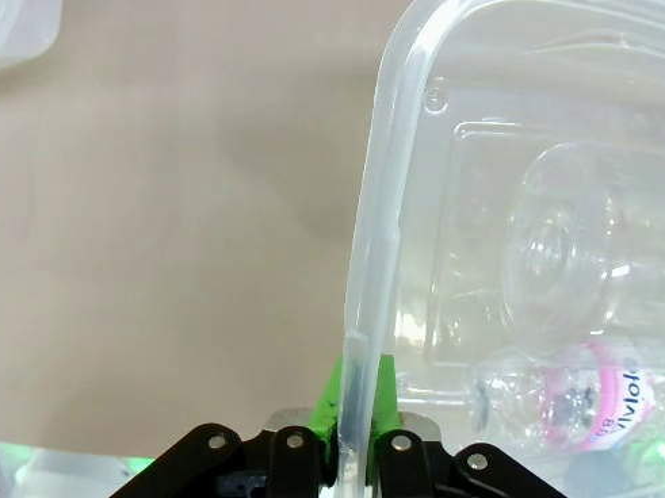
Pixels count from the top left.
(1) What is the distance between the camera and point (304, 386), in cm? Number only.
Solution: 33.2
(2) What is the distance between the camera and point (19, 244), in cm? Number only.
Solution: 28.9
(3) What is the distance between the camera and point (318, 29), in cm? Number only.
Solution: 27.7
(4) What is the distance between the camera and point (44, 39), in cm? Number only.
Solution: 26.0
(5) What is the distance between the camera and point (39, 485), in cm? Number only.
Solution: 39.9
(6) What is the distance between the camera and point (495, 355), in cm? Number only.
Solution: 31.0
